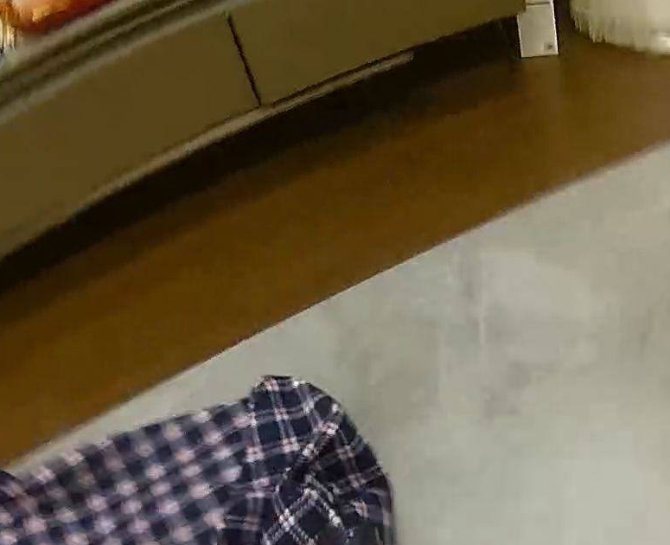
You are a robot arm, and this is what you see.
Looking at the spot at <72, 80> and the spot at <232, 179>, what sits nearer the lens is the spot at <72, 80>.
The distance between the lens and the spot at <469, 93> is one hundred twenty-one centimetres.
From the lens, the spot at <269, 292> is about ninety centimetres away.
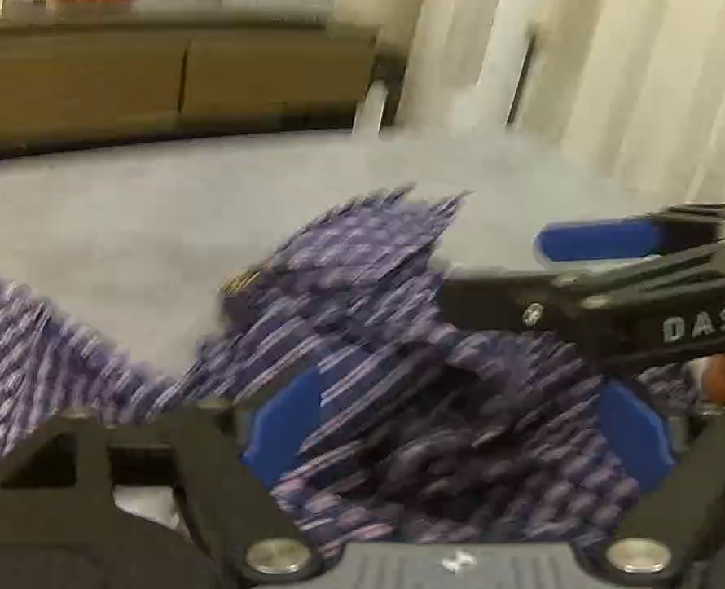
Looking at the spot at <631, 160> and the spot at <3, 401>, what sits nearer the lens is the spot at <3, 401>.
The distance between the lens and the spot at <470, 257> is fifty-two centimetres.
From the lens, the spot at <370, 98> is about one hundred eighty centimetres away.
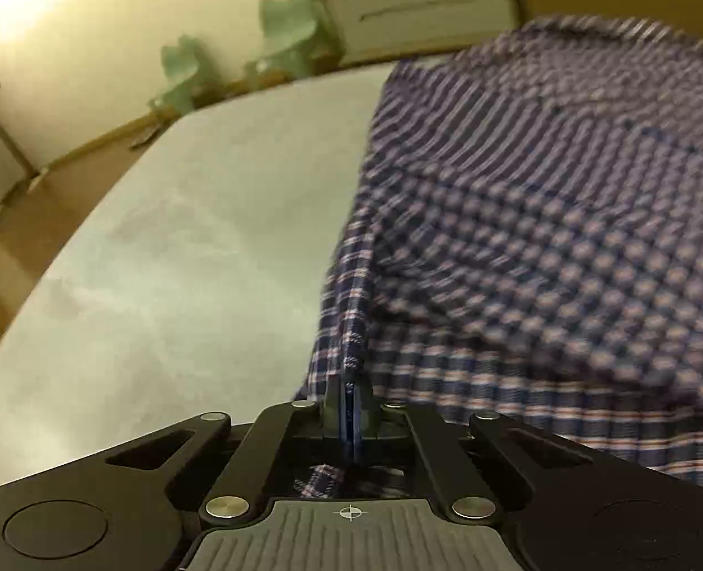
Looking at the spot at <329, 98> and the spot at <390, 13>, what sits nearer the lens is the spot at <329, 98>.
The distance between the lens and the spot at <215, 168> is thirty-seven centimetres.
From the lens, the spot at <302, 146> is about thirty-three centimetres away.
